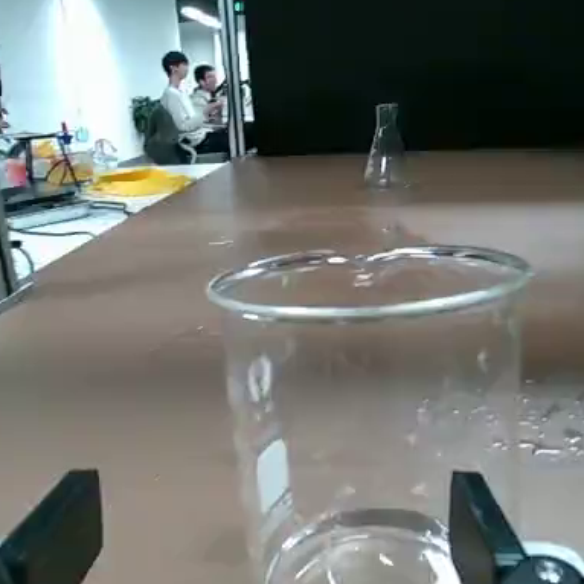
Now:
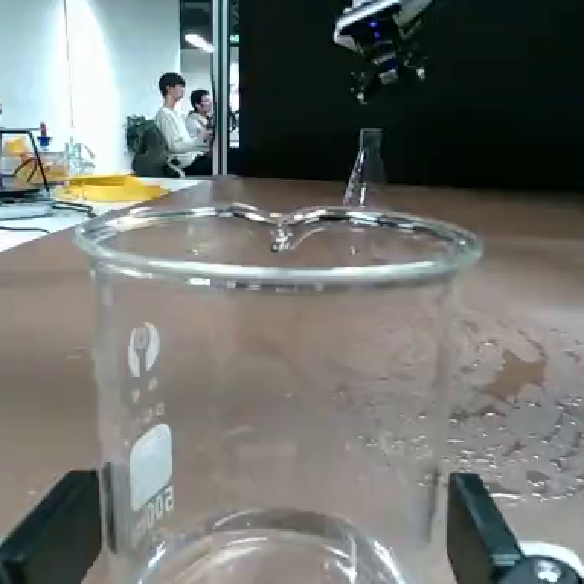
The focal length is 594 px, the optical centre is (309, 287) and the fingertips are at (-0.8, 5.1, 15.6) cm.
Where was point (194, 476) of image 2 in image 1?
[309, 483]
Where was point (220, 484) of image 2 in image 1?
[330, 488]
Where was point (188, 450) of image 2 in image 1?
[302, 461]
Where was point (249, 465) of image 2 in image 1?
[353, 471]
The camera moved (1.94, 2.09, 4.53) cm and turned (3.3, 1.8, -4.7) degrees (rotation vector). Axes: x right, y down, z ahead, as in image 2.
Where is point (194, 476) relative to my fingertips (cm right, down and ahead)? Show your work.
In image 1: (309, 483)
Lens distortion: small
With the camera's turn undone = (309, 483) rotated by (-3.3, -1.8, 4.7) degrees = (272, 520)
Disparity in x = 272 - 194 = 78 px
Pixels from centre = 272 - 309 = -37 px
Depth = (focal length * move right - pixels from centre * move ahead) / disparity = (594 * 1.94 - (-37) * 4.53) / 78 = (1152.36 - (-167.61)) / 78 = 1319.97 / 78 = 16.9 cm
Right of the camera = (x - centre x) * depth / focal length = (194 - 309) * 16.9 / 594 = -3.3 cm
Down from the camera = (y - centre y) * depth / focal length = (476 - 287) * 16.9 / 594 = 5.4 cm
From the fingertips = (right, down, depth) - fingertips = (-3.3, 5.4, 16.9) - (-0.8, 5.1, 15.6) = (-2.5, 0.3, 1.3) cm
Between the fingers? maybe
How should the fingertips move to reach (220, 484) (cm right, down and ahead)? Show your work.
In image 1: (330, 488)
Lens distortion: small
With the camera's turn undone = (330, 488) rotated by (-3.3, -1.8, 4.7) degrees = (293, 527)
Disparity in x = 293 - 220 = 73 px
Pixels from centre = 293 - 309 = -16 px
Depth = (focal length * move right - pixels from centre * move ahead) / disparity = (594 * 1.94 - (-16) * 4.53) / 73 = (1152.36 - (-72.48)) / 73 = 1224.84 / 73 = 16.8 cm
Right of the camera = (x - centre x) * depth / focal length = (220 - 309) * 16.8 / 594 = -2.5 cm
Down from the camera = (y - centre y) * depth / focal length = (484 - 287) * 16.8 / 594 = 5.6 cm
From the fingertips = (right, down, depth) - fingertips = (-2.5, 5.6, 16.8) - (-0.8, 5.1, 15.6) = (-1.7, 0.5, 1.2) cm
Between the fingers? maybe
